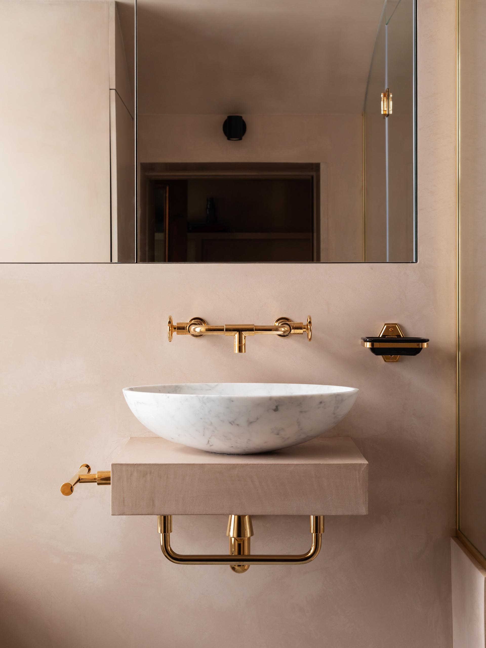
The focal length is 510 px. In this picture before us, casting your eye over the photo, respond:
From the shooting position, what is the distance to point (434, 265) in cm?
127

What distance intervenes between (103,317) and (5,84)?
653mm

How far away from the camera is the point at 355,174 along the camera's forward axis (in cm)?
129

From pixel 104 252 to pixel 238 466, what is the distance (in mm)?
650

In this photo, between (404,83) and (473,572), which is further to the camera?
(404,83)

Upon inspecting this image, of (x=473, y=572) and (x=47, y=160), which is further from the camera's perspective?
(x=47, y=160)

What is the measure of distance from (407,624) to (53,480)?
933 millimetres

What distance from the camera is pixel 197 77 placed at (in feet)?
4.26

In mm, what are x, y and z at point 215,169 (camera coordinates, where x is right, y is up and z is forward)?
(-70, 395, 1299)

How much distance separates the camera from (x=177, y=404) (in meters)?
0.92

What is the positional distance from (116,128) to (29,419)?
30.1 inches

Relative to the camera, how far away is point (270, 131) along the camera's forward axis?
1300 mm

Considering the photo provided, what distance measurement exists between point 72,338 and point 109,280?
17 cm

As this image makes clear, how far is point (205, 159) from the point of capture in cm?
130

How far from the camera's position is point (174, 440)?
0.99 m

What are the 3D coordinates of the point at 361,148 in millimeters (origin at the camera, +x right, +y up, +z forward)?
(302, 447, 1295)

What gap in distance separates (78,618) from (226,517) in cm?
43

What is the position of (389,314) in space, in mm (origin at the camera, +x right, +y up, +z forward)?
(363, 23, 1262)

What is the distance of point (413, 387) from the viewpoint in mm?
1257

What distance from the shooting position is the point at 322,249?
1.28 m
